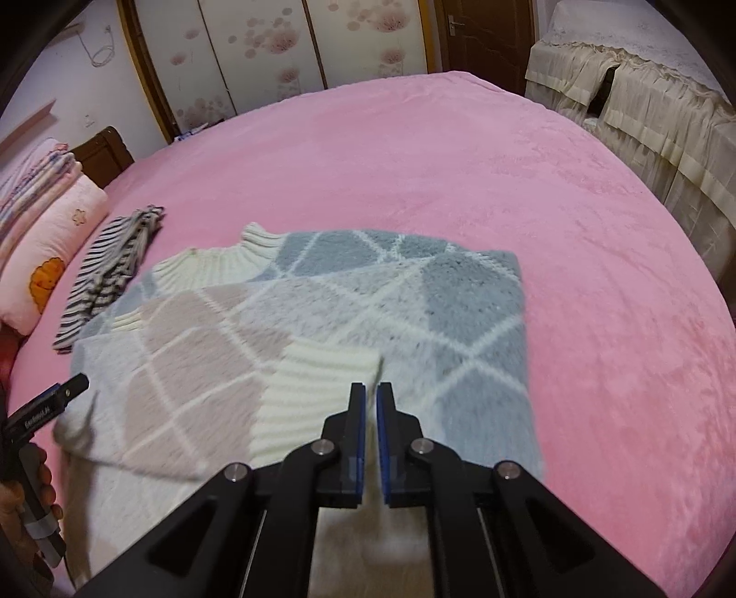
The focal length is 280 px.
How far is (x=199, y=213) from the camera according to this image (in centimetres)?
37.0

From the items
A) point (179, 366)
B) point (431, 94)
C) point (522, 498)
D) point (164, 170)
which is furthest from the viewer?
point (164, 170)

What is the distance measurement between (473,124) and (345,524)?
55.8 centimetres

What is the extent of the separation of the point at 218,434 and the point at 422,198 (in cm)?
26.8

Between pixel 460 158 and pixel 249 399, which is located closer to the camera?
pixel 249 399

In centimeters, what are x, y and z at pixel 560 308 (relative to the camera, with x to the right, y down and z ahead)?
(13.5, -0.6, 16.7)

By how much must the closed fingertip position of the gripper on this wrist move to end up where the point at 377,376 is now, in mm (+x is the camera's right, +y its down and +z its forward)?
(3, -3, 26)

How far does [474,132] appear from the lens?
1.196 feet

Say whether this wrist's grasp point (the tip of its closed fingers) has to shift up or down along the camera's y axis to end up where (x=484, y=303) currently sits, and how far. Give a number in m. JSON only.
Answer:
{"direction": "up", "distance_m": 0.044}

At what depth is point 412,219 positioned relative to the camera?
247 millimetres

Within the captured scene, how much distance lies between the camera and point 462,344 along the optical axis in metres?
0.153

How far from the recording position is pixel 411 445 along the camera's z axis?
79 millimetres

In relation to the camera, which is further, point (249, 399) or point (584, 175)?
point (584, 175)

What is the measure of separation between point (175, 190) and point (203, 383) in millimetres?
609

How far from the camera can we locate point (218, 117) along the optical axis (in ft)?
5.062

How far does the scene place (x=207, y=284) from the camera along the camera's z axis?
9.49 inches

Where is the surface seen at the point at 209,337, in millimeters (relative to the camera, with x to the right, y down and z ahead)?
(-123, 16, 191)

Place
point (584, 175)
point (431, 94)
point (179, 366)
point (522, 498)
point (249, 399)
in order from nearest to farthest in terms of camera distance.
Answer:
point (522, 498) → point (249, 399) → point (179, 366) → point (584, 175) → point (431, 94)

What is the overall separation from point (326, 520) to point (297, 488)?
0.271 feet

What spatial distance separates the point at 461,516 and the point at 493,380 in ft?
0.320

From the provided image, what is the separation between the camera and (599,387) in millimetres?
131

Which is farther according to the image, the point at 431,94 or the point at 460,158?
the point at 431,94

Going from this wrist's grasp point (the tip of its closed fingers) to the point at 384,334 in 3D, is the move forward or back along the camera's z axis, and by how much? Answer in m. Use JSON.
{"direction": "forward", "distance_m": 0.042}

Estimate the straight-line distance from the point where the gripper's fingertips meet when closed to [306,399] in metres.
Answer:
0.043

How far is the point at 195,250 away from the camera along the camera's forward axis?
28.1cm

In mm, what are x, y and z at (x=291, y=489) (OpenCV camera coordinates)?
(-20, 45, 61)

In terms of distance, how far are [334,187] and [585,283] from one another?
0.282 m
